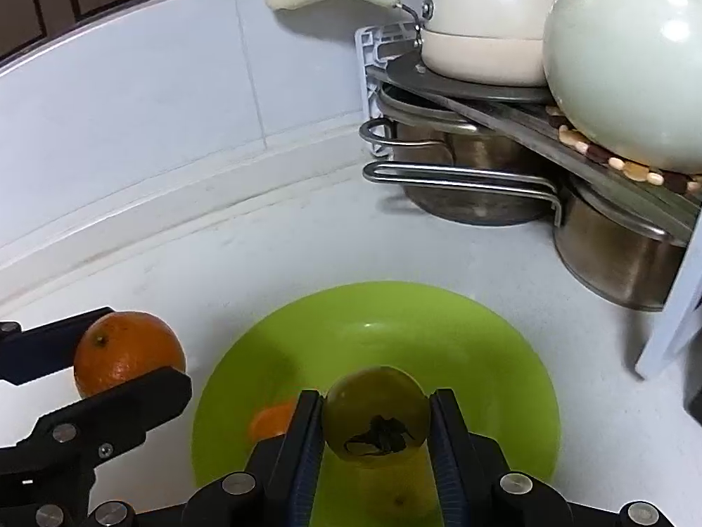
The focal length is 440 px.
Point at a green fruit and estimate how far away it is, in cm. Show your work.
Position in the image: (375, 411)
Opposite edges: (369, 368), (382, 464)
Size in the image = sqrt((382 - 369)^2 + (464 - 368)^2) = 97 px
Physical size ≈ 2.6 cm
Distance = focal length * physical size / size in the image = 440 * 2.6 / 97 = 11.8 cm
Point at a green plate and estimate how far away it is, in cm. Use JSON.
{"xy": [449, 342], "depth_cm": 29.4}
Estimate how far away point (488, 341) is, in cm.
28.2
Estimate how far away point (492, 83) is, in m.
0.322
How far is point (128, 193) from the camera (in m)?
0.427
